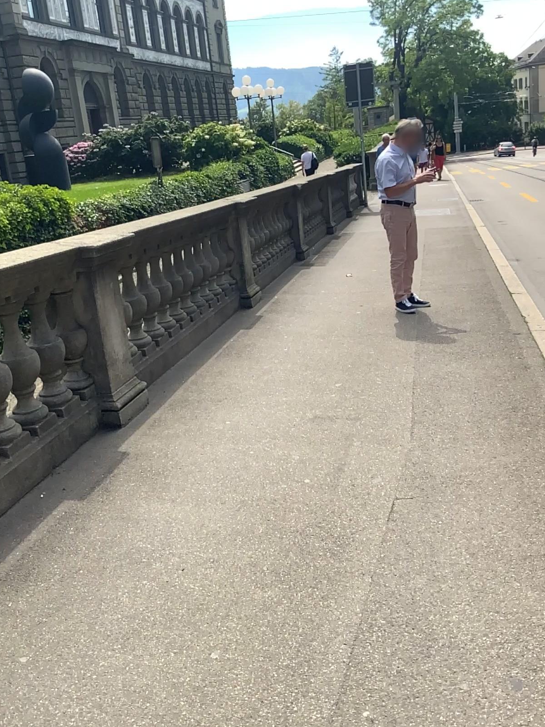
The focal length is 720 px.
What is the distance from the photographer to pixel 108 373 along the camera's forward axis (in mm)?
4104

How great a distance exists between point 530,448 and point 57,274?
2.47 meters

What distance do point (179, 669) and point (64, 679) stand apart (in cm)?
34

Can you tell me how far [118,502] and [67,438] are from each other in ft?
2.32

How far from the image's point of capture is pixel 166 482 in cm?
340

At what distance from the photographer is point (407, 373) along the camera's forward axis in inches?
188

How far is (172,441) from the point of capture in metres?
3.87

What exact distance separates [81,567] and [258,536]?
26.9 inches

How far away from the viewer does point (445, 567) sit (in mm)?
2622

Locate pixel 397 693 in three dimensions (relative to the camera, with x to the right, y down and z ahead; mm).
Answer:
(344, 909, 2055)

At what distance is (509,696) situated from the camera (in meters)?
2.01

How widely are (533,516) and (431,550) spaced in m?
0.47

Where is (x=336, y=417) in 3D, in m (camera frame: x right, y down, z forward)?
(0.36, 0.30, 4.11)

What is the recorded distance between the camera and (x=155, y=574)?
2.67 metres

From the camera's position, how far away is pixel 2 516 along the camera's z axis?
3104 mm

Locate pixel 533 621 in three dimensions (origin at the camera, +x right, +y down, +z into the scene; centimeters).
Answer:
(80, 79, 229)

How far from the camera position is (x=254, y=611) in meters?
2.43

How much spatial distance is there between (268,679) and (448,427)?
2049 millimetres
